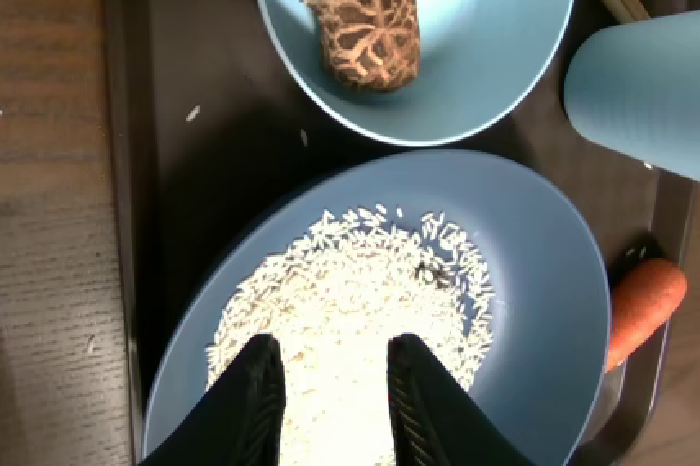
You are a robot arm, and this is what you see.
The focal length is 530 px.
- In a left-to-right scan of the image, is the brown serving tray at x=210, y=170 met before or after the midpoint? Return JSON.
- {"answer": "before"}
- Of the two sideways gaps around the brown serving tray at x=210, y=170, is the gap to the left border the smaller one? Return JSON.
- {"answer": "yes"}
